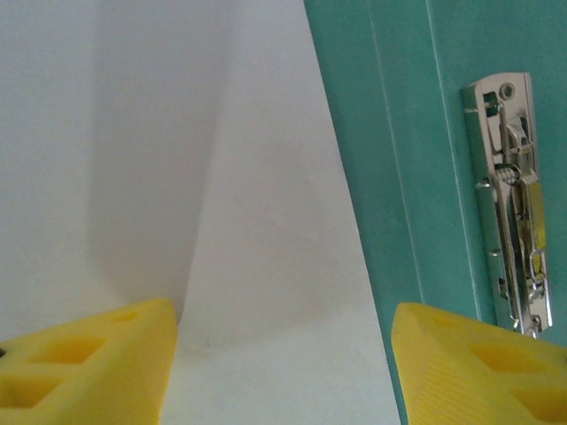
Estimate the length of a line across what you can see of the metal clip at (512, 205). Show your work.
True span ≈ 2.3 cm
Endpoints: (479, 211), (543, 201)
Span in the image = √((543 − 479)² + (211 − 201)²) = 65 px
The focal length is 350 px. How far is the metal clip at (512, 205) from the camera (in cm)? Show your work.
Distance = focal length × true span / span in the image = 350 × 2.3 / 65 = 12.4 cm
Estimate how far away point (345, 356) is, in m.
0.108
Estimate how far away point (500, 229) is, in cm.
11.6
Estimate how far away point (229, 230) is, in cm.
9.4
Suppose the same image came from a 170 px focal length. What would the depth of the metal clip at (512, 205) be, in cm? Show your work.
Distance = focal length × true span / span in the image = 170 × 2.3 / 65 = 6.0 cm
